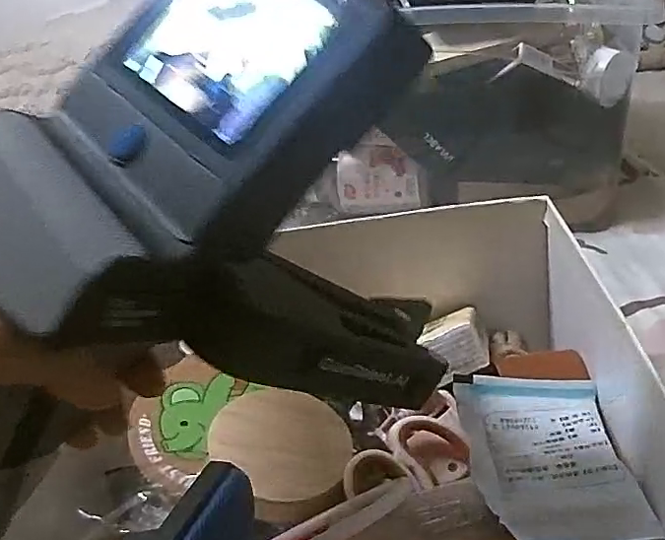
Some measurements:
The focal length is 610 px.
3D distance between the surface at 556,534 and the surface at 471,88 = 36.6 cm
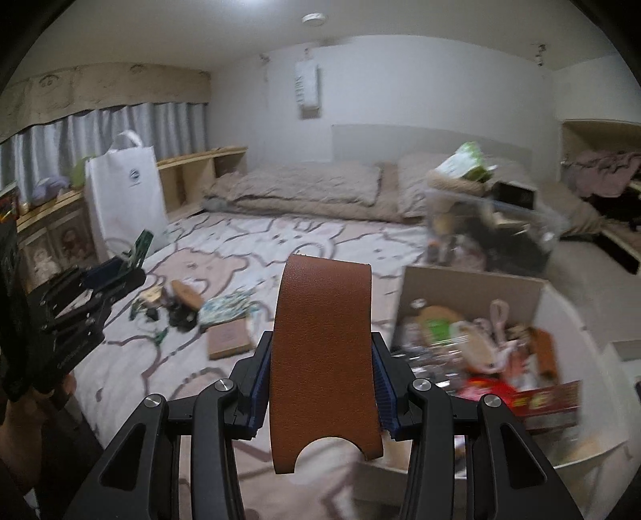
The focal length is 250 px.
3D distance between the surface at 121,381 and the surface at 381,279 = 55.8 cm
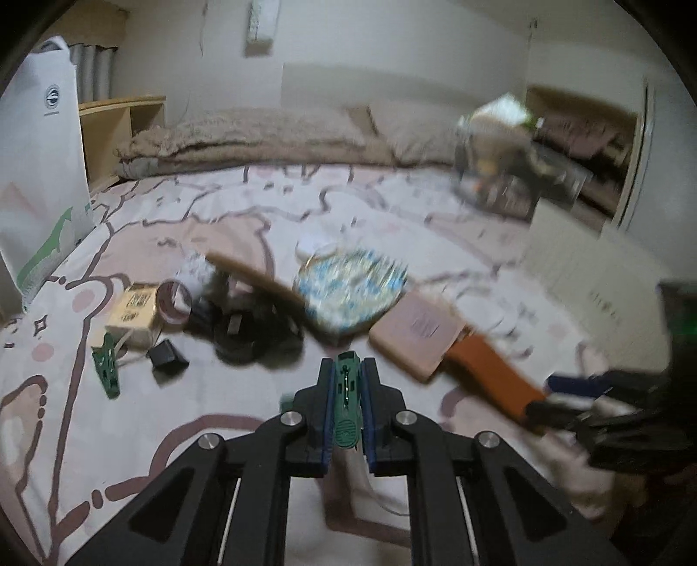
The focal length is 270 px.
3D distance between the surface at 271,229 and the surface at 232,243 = 6.7 cm
